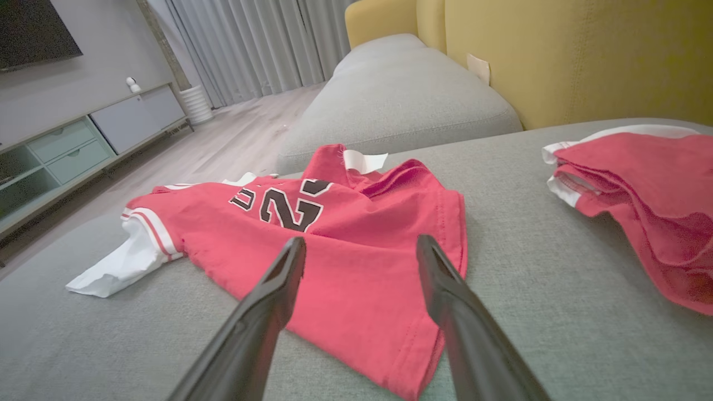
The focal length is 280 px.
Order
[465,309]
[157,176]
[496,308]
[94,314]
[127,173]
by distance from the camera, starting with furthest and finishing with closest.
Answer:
[127,173] → [157,176] → [94,314] → [496,308] → [465,309]

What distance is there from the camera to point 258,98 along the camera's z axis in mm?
3520

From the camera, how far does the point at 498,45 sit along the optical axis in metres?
0.658

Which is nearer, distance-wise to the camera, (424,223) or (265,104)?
(424,223)

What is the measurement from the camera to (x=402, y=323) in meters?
0.172

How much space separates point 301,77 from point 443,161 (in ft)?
11.837

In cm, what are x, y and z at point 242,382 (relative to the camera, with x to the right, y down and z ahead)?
(-2.5, 3.5, 6.0)

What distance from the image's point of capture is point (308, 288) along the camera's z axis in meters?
0.205

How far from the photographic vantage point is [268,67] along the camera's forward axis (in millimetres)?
3346

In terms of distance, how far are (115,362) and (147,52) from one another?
3.696 metres

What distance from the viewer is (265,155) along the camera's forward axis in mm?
1673

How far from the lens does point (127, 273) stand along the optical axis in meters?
0.270

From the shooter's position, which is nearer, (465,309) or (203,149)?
(465,309)

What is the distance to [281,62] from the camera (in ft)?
10.837

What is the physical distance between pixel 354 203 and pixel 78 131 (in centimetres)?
243.3

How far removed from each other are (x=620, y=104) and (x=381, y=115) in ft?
1.377

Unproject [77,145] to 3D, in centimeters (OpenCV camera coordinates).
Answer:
(-183.0, -51.1, 171.9)

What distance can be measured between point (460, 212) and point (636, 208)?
103 millimetres

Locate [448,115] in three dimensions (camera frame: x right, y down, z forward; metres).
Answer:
(0.187, -0.220, 0.556)

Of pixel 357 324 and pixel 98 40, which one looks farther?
pixel 98 40

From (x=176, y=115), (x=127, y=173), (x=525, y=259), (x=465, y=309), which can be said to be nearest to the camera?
(x=465, y=309)

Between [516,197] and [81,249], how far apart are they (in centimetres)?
57.5

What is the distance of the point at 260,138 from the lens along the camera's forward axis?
198.7cm
